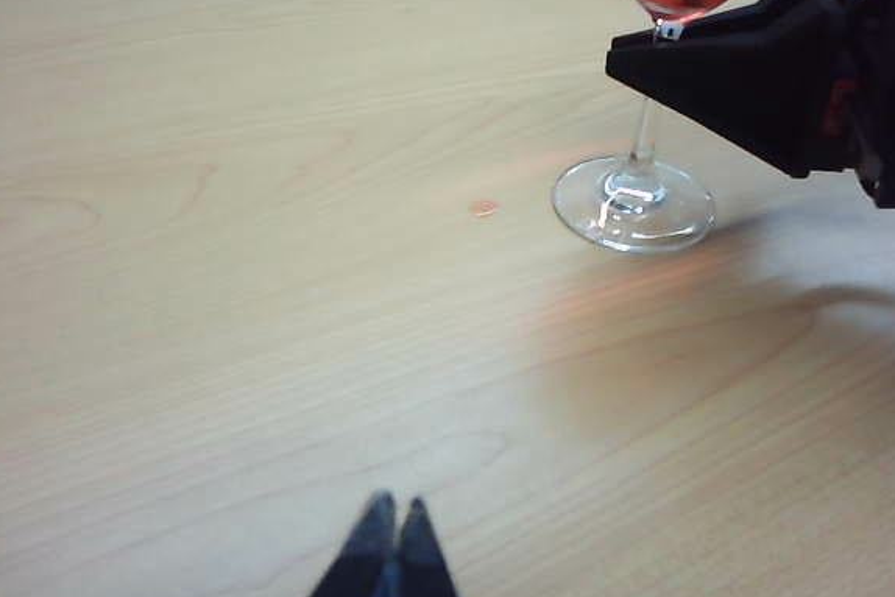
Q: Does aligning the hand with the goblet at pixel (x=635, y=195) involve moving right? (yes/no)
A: Yes.
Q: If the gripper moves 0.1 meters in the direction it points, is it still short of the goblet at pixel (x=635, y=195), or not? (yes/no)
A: Yes.
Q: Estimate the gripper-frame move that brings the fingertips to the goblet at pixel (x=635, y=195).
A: 0.086 meters right / 0.065 meters down / 0.241 meters forward.
